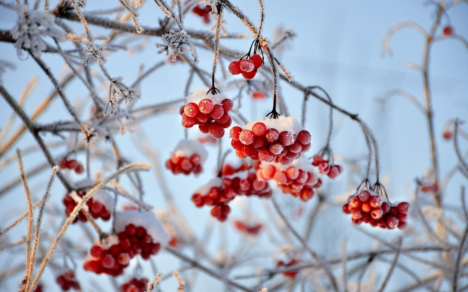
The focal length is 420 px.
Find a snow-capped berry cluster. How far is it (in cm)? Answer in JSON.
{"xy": [127, 243], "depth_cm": 29.3}
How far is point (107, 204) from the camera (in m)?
0.305
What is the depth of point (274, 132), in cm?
21.9
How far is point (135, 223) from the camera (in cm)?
30.5
